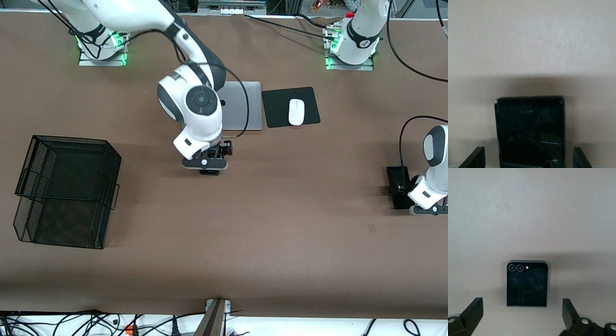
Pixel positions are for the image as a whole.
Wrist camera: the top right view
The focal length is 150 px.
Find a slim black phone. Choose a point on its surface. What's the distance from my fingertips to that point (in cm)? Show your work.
Where the fingertips would meet: at (529, 150), depth ≈ 16.4 cm
Slim black phone: at (530, 138), depth ≈ 14.2 cm
Ahead = object depth - fingertip depth = 14.2 - 16.4 = -2.2 cm
Right of the fingertips ≈ 0.2 cm
Down from the fingertips ≈ -2.0 cm
Distance = √(ahead² + right² + down²) = √((-2.2)² + 0.2² + (-2.0)²) = 3.0 cm
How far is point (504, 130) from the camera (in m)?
0.145
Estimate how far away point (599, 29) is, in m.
0.134
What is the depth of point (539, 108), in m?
0.136
